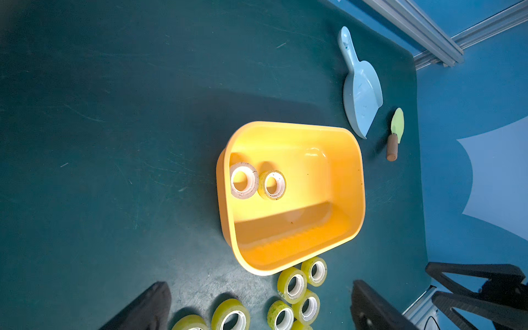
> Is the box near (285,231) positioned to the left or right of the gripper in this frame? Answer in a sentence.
In the photo, the box near (285,231) is found to the right of the gripper.
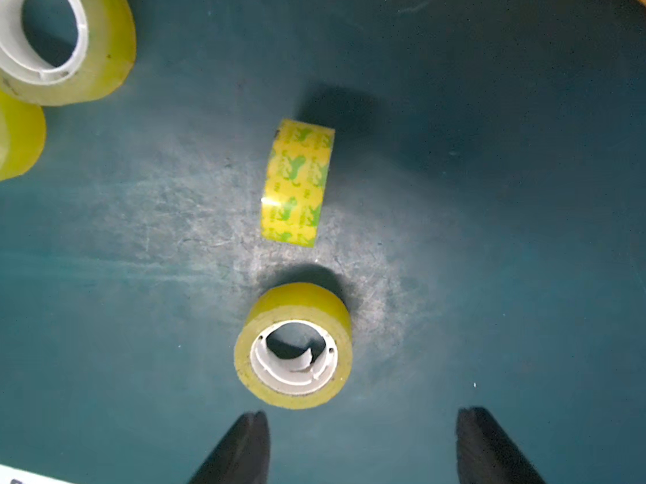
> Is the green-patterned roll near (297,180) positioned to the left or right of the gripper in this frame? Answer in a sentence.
In the photo, the green-patterned roll near (297,180) is found to the left of the gripper.
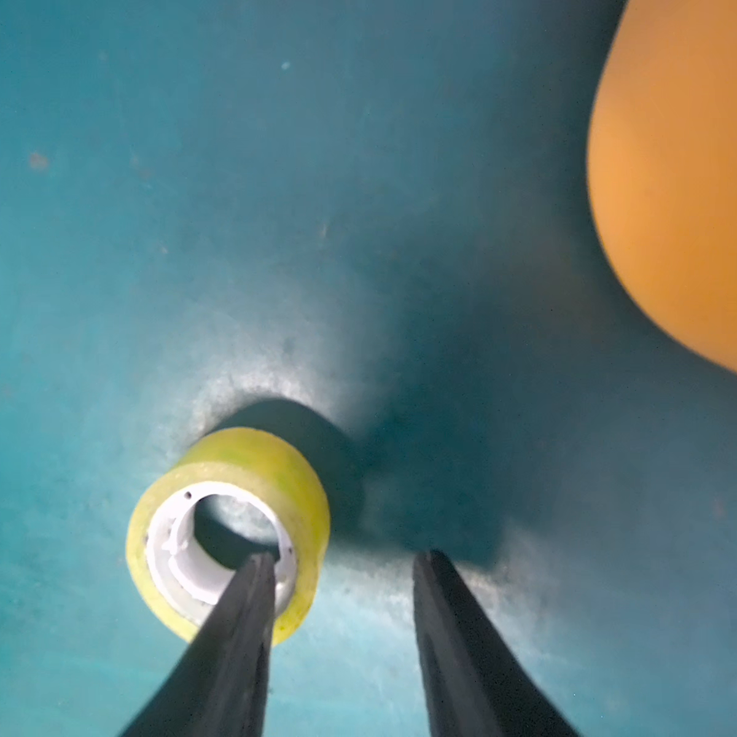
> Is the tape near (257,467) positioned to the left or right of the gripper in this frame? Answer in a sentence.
In the photo, the tape near (257,467) is found to the left of the gripper.
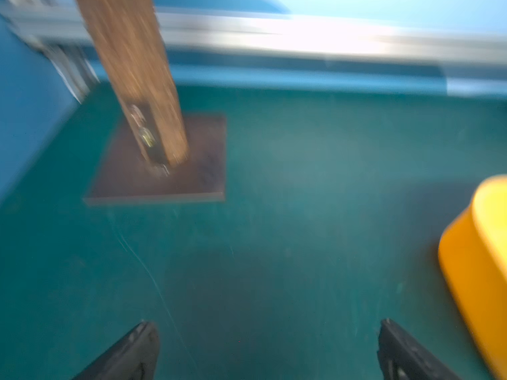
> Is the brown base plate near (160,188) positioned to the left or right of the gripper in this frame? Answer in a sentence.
In the photo, the brown base plate near (160,188) is found to the left of the gripper.
